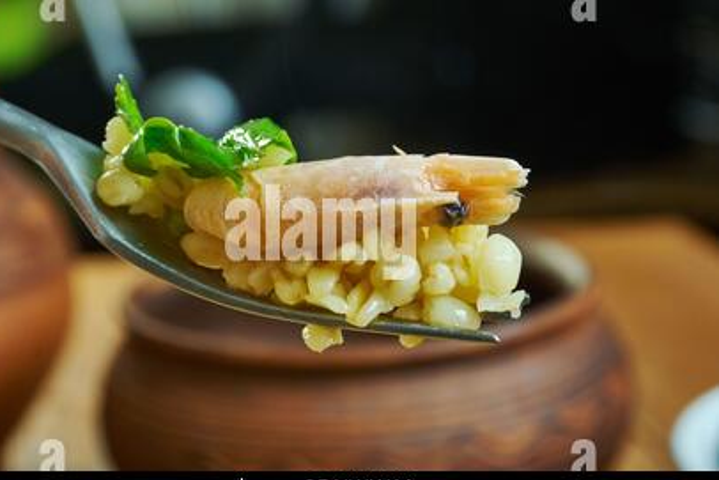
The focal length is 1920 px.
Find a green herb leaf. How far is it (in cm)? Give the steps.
Location: (199, 146)
Edge pixels: (115, 112), (296, 158)
Apparent span = sqrt((296 - 115)^2 + (158 - 112)^2) = 187 px
True span ≈ 2.7 cm
Distance = focal length * true span / apparent span = 1920 * 2.7 / 187 = 27.7 cm
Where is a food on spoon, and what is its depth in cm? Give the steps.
Location: (376, 181)
Edge pixels: (107, 163), (517, 270)
Apparent span = sqrt((517 - 107)^2 + (270 - 163)^2) = 424 px
True span ≈ 6.2 cm
Distance = focal length * true span / apparent span = 1920 * 6.2 / 424 = 28.1 cm
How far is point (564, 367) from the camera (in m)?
0.34
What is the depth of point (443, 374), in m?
0.34
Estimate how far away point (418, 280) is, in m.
0.28
